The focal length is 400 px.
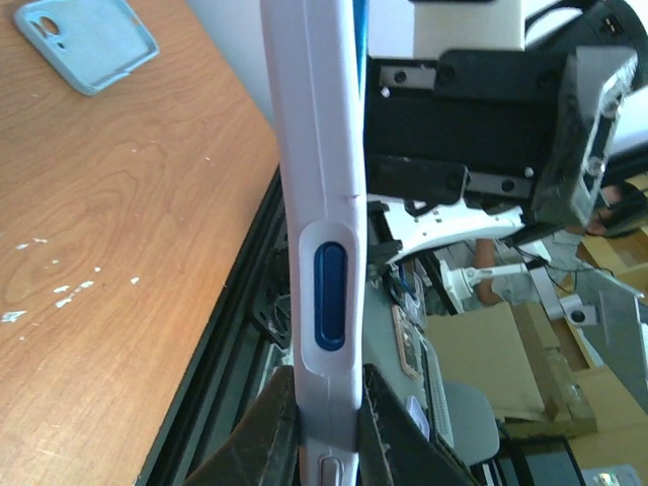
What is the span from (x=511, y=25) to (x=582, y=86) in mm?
74

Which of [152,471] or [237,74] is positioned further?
[237,74]

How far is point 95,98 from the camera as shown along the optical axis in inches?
13.89

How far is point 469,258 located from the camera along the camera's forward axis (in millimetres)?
1457

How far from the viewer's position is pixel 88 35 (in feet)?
1.210

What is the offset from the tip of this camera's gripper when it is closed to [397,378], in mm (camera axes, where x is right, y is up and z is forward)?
(142, -216, 647)

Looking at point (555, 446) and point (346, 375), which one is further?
point (555, 446)

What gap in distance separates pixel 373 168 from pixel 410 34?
1.651 feet

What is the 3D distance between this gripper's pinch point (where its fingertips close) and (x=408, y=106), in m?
0.139

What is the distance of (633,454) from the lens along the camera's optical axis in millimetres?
2591

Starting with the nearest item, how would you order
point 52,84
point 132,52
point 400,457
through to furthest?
point 400,457
point 52,84
point 132,52

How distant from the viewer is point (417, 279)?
0.998 meters

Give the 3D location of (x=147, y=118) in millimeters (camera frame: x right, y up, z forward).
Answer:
(-178, 129, 404)

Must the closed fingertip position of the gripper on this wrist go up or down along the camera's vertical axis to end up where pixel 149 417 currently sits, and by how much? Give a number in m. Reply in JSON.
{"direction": "down", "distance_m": 0.090}

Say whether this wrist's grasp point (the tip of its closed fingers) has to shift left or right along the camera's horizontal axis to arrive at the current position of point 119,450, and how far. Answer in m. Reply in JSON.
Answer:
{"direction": "left", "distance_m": 0.133}

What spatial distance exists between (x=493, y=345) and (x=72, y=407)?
3277 millimetres

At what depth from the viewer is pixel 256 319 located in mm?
418

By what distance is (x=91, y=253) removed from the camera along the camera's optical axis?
0.293 m

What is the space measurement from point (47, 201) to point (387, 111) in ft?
0.801

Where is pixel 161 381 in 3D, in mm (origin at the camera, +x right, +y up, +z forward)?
(-123, -106, 304)

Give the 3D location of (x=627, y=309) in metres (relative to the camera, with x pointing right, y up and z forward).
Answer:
(0.490, -0.104, 0.626)

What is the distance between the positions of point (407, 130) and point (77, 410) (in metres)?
0.255

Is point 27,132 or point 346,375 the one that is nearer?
point 346,375

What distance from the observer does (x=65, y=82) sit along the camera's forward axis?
1.084 ft

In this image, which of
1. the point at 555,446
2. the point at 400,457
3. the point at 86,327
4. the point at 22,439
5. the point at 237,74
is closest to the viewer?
the point at 400,457

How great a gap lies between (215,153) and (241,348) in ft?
0.801

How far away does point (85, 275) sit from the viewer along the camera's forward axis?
11.10 inches
